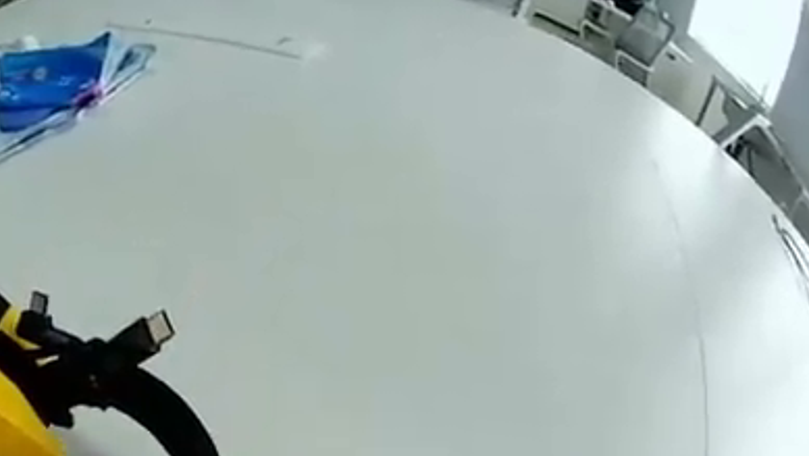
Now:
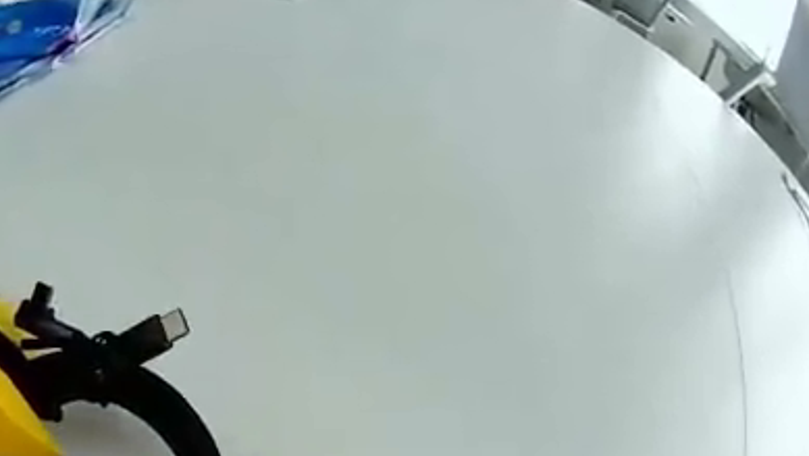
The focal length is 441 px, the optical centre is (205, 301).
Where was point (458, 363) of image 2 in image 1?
[426, 417]
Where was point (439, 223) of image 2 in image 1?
[420, 294]
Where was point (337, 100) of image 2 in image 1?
[339, 173]
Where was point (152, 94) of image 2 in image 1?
[172, 158]
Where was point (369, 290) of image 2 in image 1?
[355, 354]
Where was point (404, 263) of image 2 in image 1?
[386, 330]
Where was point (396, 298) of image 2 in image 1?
[377, 361]
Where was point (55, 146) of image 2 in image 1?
[83, 203]
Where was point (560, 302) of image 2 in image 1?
[523, 364]
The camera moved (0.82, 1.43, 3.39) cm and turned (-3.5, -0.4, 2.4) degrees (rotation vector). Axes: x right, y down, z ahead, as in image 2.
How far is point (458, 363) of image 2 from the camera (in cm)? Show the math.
Same point in image 1: (426, 417)
Lens distortion: too large to triangulate
Depth ≈ 14.7 cm
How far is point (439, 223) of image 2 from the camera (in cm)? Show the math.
Same point in image 1: (420, 294)
Lens distortion: too large to triangulate
Depth ≈ 18.4 cm
